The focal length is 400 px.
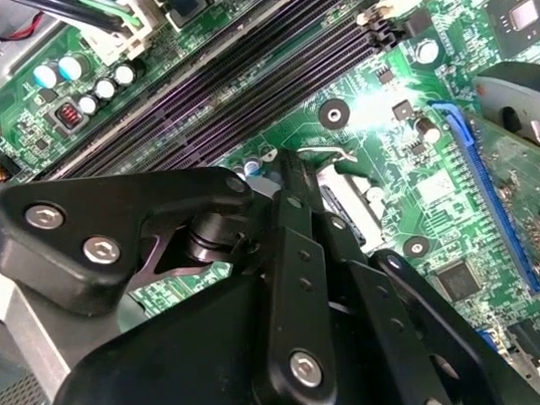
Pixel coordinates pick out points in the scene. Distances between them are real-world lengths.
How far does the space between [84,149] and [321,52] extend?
91 mm

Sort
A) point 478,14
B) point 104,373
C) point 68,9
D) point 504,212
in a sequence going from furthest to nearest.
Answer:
point 504,212 > point 478,14 > point 68,9 > point 104,373

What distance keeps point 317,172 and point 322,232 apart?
0.046 m

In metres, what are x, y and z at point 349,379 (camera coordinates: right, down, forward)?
(0.015, 0.034, 0.076)

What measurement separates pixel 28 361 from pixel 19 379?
0.459ft

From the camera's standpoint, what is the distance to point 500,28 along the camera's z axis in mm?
140

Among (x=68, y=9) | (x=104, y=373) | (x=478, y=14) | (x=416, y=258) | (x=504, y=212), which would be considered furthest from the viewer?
(x=416, y=258)

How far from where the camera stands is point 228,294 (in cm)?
8.1

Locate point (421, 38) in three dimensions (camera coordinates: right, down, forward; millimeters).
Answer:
(54, -58, 141)

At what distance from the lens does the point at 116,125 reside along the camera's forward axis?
4.97 inches

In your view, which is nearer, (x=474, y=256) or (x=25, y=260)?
(x=25, y=260)

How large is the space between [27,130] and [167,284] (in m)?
0.091

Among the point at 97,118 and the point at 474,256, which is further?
the point at 474,256

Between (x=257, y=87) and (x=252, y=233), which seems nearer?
(x=252, y=233)

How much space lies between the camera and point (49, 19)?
13.9 centimetres

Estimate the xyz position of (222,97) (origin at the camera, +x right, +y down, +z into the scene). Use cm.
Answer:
(-1.8, -3.9, 14.9)

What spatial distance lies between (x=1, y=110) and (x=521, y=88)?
174 mm

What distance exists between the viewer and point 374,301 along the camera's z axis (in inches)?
3.60

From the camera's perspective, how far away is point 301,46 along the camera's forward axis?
0.139 m

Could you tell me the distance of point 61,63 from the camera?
0.133 m

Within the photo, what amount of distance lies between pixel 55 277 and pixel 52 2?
6.8cm

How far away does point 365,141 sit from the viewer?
6.25 inches

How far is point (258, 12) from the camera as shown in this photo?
0.407 ft
